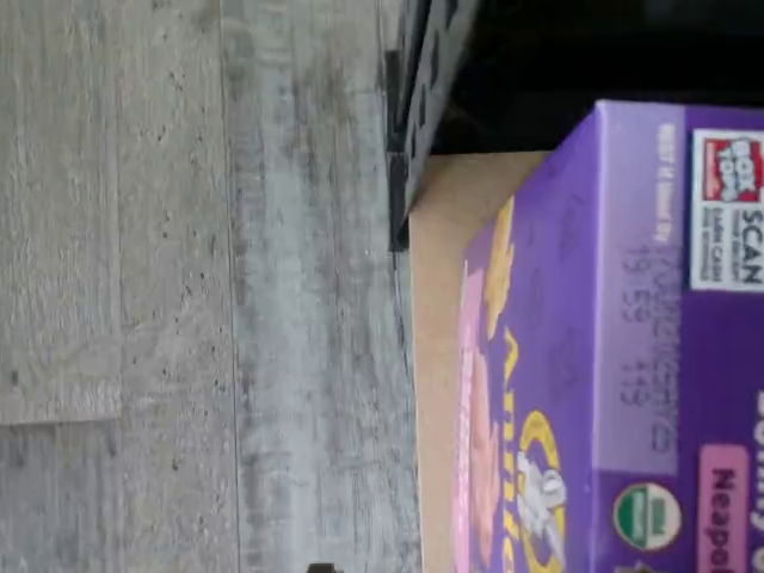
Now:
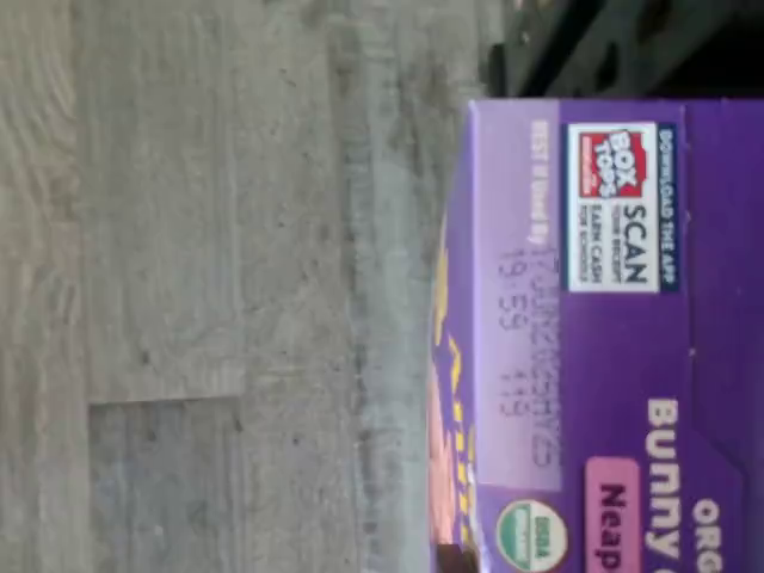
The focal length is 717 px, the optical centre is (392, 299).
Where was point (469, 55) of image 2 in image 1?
[368, 62]
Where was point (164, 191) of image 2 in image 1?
[40, 199]
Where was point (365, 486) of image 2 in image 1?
[250, 514]
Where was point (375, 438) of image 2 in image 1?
[262, 462]
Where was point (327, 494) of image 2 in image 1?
[208, 525]
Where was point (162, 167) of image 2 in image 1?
[40, 174]
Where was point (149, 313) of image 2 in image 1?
[20, 328]
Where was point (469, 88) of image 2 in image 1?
[367, 95]
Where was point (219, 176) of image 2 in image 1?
[100, 183]
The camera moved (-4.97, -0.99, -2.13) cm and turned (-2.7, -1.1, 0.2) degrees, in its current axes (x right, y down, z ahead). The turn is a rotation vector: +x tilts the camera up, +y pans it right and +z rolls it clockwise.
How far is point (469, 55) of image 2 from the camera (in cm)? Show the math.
Same point in image 1: (368, 62)
Lens distortion: small
With the camera's turn undone = (368, 62) rotated by (2.7, 1.1, -0.2) degrees = (381, 24)
Disparity in x = 381 − 469 = -88 px
Pixels from centre = 381 − 392 = -11 px
Depth = (focal length × move right − pixels from centre × move ahead) / disparity = (717 × (-4.97) − (-11) × (-2.13)) / (-88) = (-3563.49 − 23.43) / (-88) = -3586.92 / (-88) = 40.8 cm
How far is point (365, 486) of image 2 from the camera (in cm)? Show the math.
Same point in image 1: (250, 514)
Lens distortion: small
With the camera's turn undone = (250, 514) rotated by (2.7, 1.1, -0.2) degrees = (267, 477)
Disparity in x = 267 − 365 = -98 px
Pixels from centre = 267 − 392 = -125 px
Depth = (focal length × move right − pixels from centre × move ahead) / disparity = (717 × (-4.97) − (-125) × (-2.13)) / (-98) = (-3563.49 − 266.25) / (-98) = -3829.74 / (-98) = 39.1 cm
